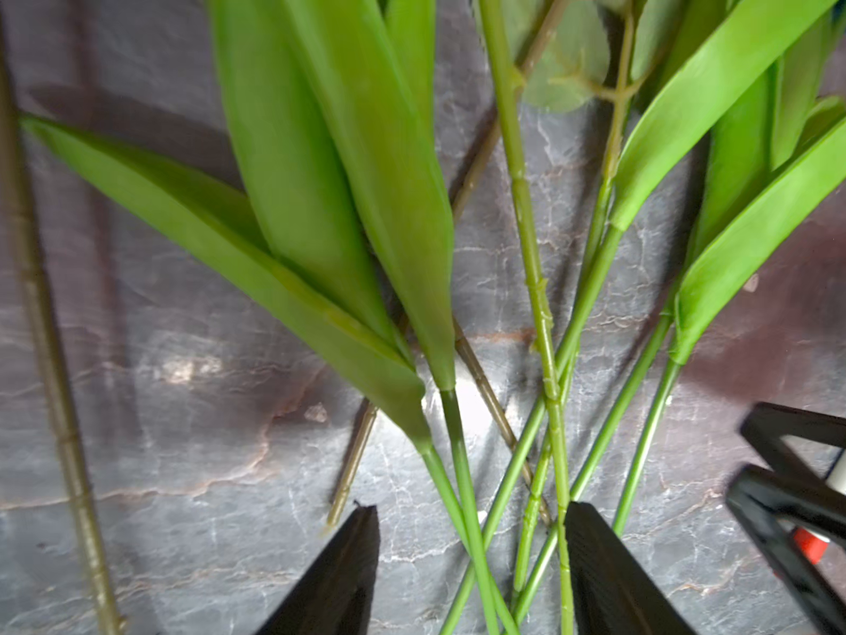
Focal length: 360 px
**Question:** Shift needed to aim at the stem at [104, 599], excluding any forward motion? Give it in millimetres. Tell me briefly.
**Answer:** The move is 97 mm left and 17 mm down.

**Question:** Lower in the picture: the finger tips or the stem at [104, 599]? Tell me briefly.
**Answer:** The stem at [104, 599] is lower in the picture.

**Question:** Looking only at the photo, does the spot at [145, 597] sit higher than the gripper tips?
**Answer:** No.

